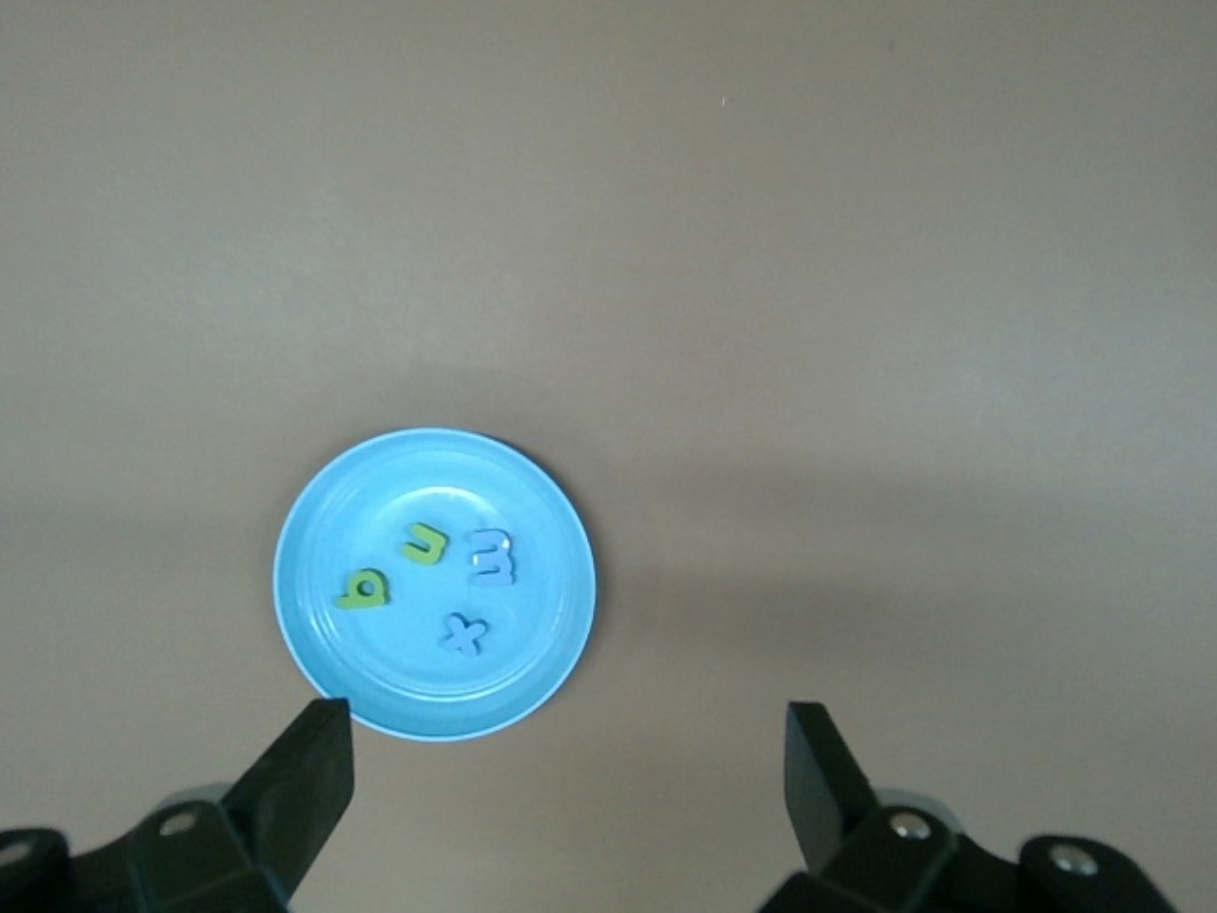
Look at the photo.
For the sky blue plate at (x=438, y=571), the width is 20 centimeters.
